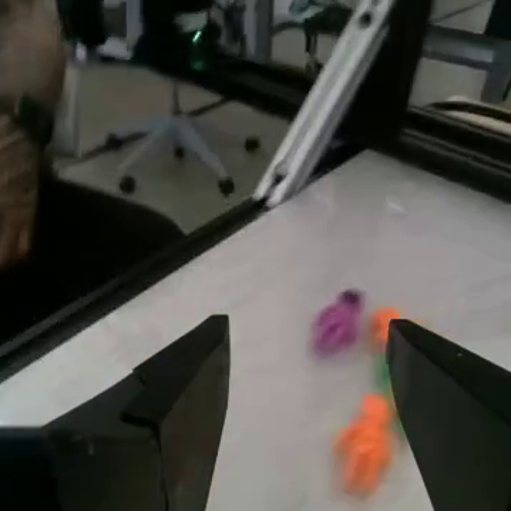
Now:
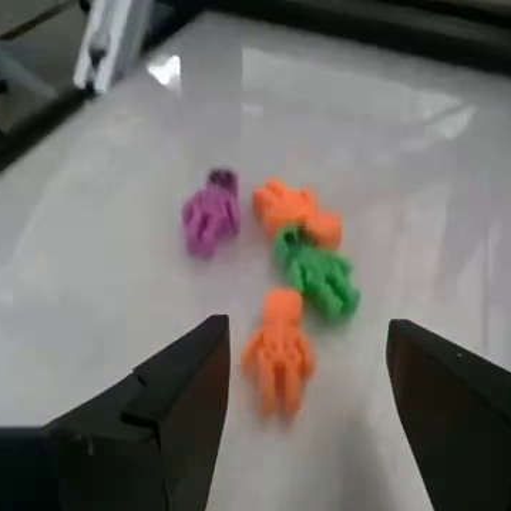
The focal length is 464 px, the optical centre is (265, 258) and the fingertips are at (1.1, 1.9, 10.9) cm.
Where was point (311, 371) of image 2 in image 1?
[389, 465]
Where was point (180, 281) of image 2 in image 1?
[300, 377]
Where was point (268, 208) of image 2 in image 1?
[378, 330]
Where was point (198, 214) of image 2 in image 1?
[327, 323]
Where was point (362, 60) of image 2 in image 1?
[498, 213]
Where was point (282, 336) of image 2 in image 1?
[371, 434]
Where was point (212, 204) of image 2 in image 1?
[341, 316]
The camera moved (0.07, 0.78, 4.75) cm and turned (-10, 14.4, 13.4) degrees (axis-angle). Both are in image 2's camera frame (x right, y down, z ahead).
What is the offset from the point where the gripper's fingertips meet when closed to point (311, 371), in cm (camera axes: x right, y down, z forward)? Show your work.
Same point in image 1: (389, 465)
Lens distortion: too large to triangulate
Estimated depth ≈ 13.1 cm
Right of the camera = (x - centre x) × depth / focal length = (311 - 265) × 13.1 / 464 = 1.3 cm
Down from the camera = (y - centre y) × depth / focal length = (371 - 258) × 13.1 / 464 = 3.2 cm
Offset = (right, down, depth) - fingertips = (1.3, 3.2, 13.1) - (1.1, 1.9, 10.9) = (0.2, 1.3, 2.2) cm
Between the fingers? no
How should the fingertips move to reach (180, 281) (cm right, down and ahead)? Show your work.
Same point in image 1: (300, 377)
Lens distortion: small
With the camera's turn undone = (300, 377) rotated by (10, -14.4, -13.4) degrees = (201, 297)
Disparity in x = 201 - 180 = 21 px
Pixels from centre = 201 - 265 = -64 px
Depth = (focal length × move right - pixels from centre × move ahead) / disparity = (464 × 0.07 - (-64) × 4.75) / 21 = (32.48 - (-304)) / 21 = 336.48 / 21 = 16.0 cm
Right of the camera = (x - centre x) × depth / focal length = (180 - 265) × 16.0 / 464 = -2.9 cm
Down from the camera = (y - centre y) × depth / focal length = (281 - 258) × 16.0 / 464 = 0.8 cm
Offset = (right, down, depth) - fingertips = (-2.9, 0.8, 16.0) - (1.1, 1.9, 10.9) = (-4.0, -1.1, 5.1) cm
Between the fingers? no
